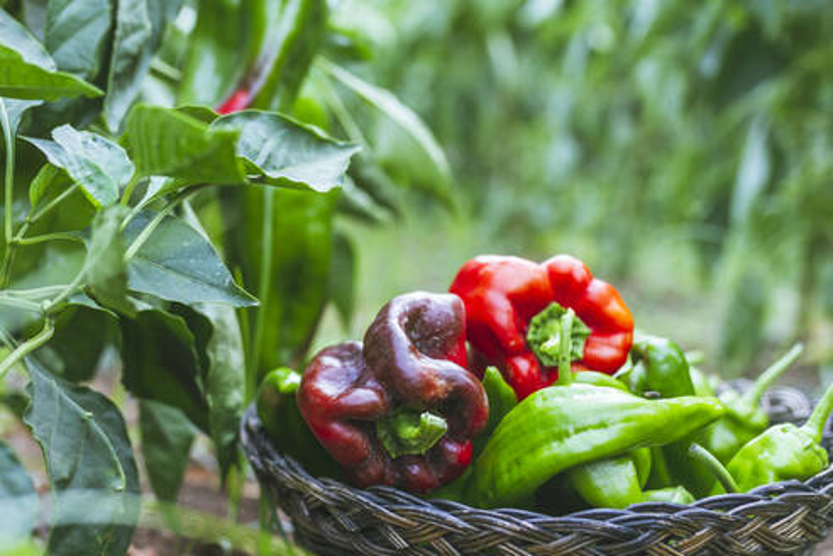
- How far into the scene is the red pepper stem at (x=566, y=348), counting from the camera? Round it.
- Depth: 61 cm.
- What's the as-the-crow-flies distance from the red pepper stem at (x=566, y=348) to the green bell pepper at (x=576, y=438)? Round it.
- About 6 cm apart.
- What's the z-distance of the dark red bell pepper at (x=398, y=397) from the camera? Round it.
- That's 57 cm.
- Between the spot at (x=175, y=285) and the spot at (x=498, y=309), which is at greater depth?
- Farther: the spot at (x=498, y=309)
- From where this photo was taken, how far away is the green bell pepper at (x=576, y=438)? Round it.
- It's about 57 cm away.
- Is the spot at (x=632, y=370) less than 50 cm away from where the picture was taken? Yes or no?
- No.
